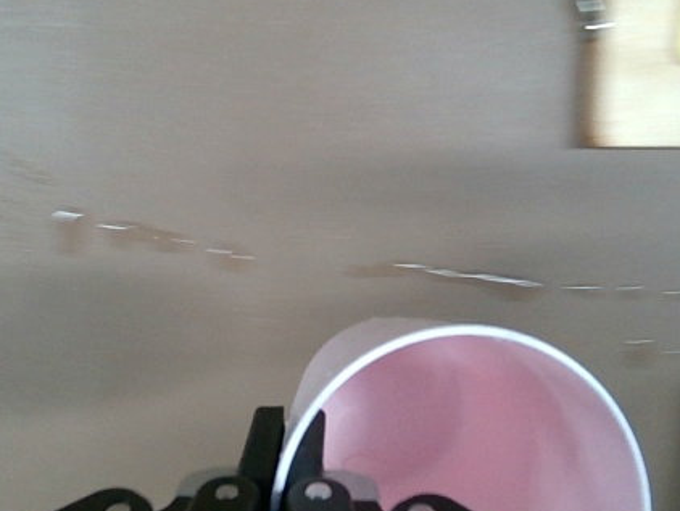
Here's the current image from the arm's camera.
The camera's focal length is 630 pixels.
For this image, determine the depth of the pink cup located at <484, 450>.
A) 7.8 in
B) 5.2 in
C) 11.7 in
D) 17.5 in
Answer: A) 7.8 in
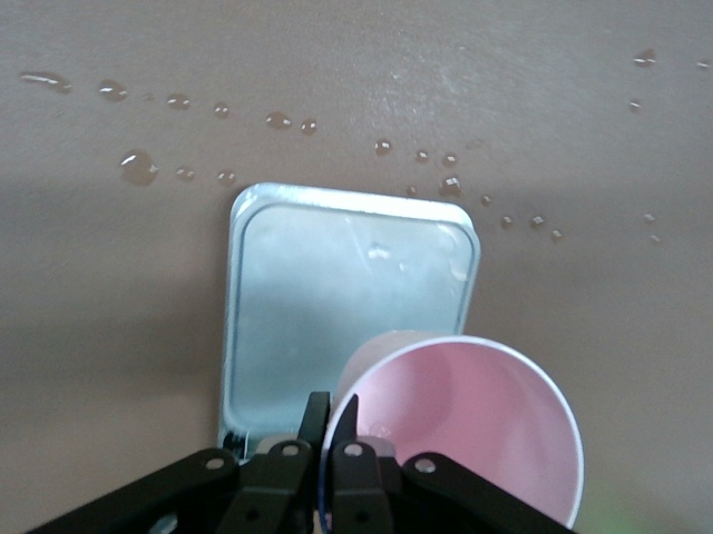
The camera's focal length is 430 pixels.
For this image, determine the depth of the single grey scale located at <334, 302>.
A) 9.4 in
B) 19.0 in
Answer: A) 9.4 in
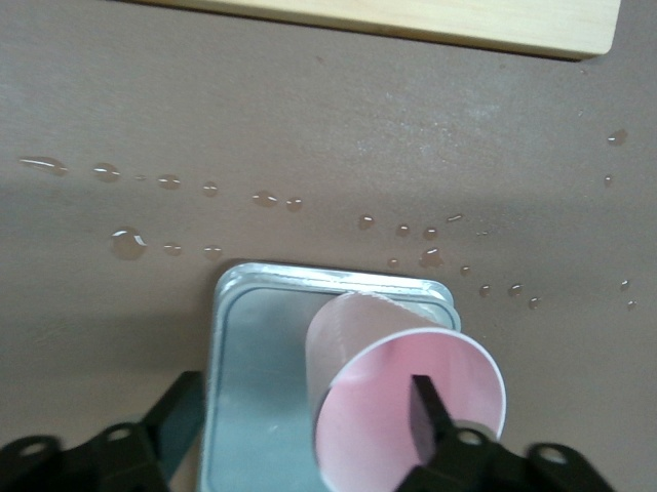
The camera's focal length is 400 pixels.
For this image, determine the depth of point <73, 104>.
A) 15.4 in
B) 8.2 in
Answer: B) 8.2 in
